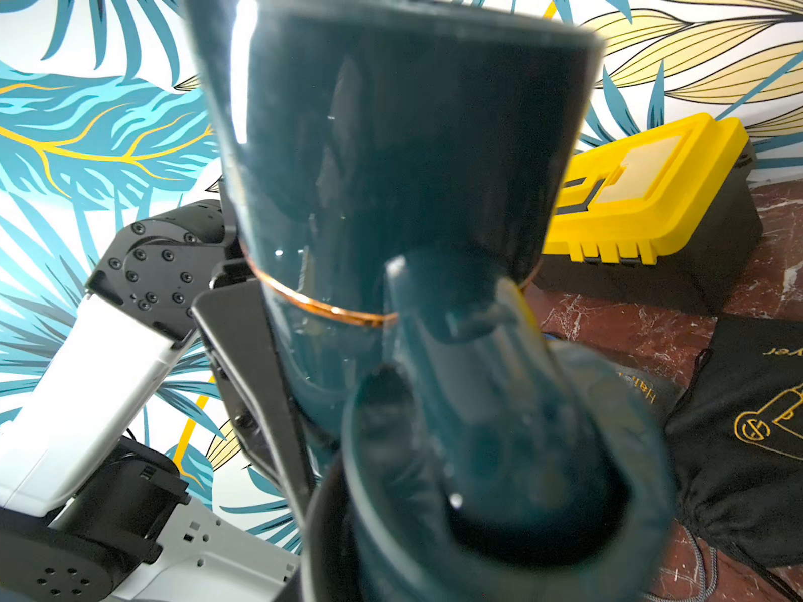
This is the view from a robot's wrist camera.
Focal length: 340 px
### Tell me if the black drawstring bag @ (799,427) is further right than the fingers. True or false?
true

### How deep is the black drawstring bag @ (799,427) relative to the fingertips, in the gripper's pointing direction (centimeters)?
around 13.5cm

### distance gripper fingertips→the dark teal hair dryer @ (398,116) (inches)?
around 3.5in

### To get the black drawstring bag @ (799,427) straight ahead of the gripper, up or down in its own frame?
down

